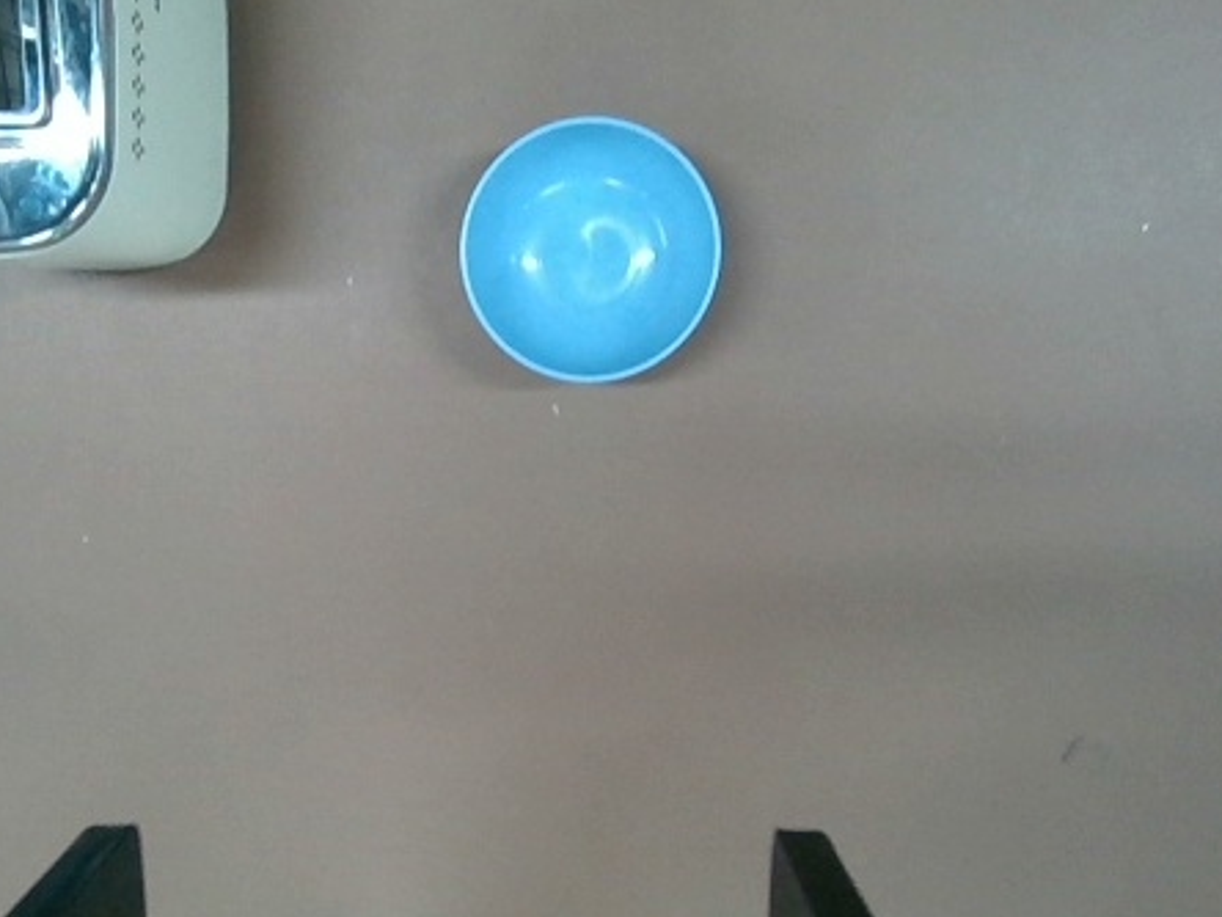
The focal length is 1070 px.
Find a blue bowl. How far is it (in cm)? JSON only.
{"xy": [590, 238], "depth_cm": 58.4}
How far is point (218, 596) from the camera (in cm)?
64.6
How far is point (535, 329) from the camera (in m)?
0.58
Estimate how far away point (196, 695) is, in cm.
65.8
